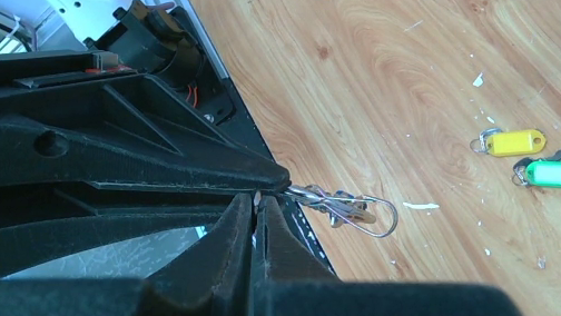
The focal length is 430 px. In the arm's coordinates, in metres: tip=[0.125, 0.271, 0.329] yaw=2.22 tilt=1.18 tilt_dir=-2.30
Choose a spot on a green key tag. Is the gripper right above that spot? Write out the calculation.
Green key tag: at (541, 174)
Where the gripper would land: (401, 247)
Offset right in the picture ≈ 0.128 m
Offset up in the picture ≈ 0.061 m
Picture right, in the arm's axes = (cos(yaw), sin(yaw)) = (cos(2.22), sin(2.22)) = (-0.605, 0.797)
Picture up, in the arm's axes = (-sin(yaw), cos(yaw)) = (-0.797, -0.605)
Move = offset right × picture right + offset up × picture up = 0.128 × (-0.605, 0.797) + 0.061 × (-0.797, -0.605) = (-0.126, 0.065) m
New position = tip + move = (0.125, 0.271) + (-0.126, 0.065) = (-0.001, 0.336) m
Length of the move = √((-0.126)² + 0.065²) = 0.142 m
Lined up (within 0.02 m)? 0.142 ≥ 0.02, so no
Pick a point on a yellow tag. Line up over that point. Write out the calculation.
Yellow tag: at (524, 141)
Where the gripper would land: (401, 247)
Offset right in the picture ≈ 0.119 m
Offset up in the picture ≈ 0.093 m
Picture right, in the arm's axes = (cos(yaw), sin(yaw)) = (cos(2.22), sin(2.22)) = (-0.605, 0.797)
Picture up, in the arm's axes = (-sin(yaw), cos(yaw)) = (-0.797, -0.605)
Move = offset right × picture right + offset up × picture up = 0.119 × (-0.605, 0.797) + 0.093 × (-0.797, -0.605) = (-0.146, 0.039) m
New position = tip + move = (0.125, 0.271) + (-0.146, 0.039) = (-0.021, 0.310) m
Length of the move = √((-0.146)² + 0.039²) = 0.151 m
Lined up to begin with (within 0.02 m)? 0.151 ≥ 0.02, so no
